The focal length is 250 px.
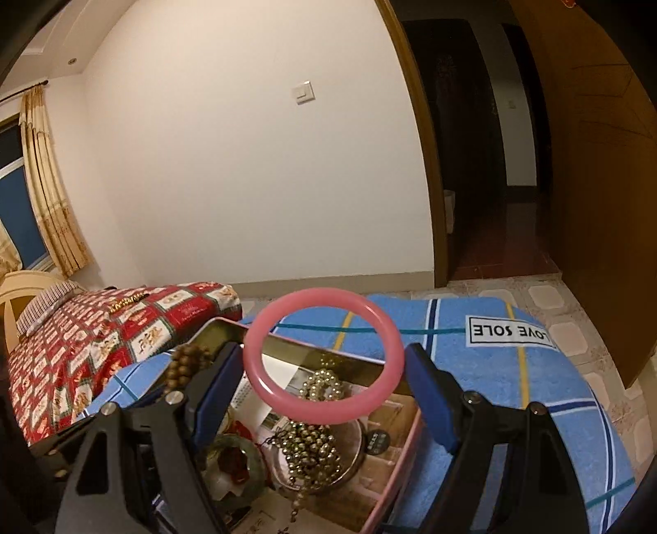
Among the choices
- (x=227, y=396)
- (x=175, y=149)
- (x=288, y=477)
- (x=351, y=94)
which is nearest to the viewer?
(x=227, y=396)

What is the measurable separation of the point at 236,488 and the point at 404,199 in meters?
1.146

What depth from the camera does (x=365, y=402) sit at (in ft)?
0.321

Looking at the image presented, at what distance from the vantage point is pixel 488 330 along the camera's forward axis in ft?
0.569

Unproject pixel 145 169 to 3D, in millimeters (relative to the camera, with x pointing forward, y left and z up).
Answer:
(1296, 1204, 763)

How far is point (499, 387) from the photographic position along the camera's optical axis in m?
0.132

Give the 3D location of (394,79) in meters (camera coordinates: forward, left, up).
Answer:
(0.752, -0.301, 0.824)

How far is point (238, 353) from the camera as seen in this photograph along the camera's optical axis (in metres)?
0.105

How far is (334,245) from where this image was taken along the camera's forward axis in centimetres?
128.4

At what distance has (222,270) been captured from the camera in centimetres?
160.3

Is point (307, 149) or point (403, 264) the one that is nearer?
point (307, 149)

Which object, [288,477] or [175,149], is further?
[175,149]

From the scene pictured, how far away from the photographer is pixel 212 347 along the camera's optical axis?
228mm

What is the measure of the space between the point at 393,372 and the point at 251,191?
129.1 cm

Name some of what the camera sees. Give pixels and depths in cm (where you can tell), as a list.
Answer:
- green bangle (233, 464)
- open doorway (472, 164): 205.2 cm
- brown beads (187, 365)
- metal bead chain (313, 447)
- pink bangle (386, 390)
- blue plaid cloth (513, 369): 13.7 cm

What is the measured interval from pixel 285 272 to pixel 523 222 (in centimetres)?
203.5

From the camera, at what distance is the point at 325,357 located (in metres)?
0.169

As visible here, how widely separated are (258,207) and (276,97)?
22.94 inches
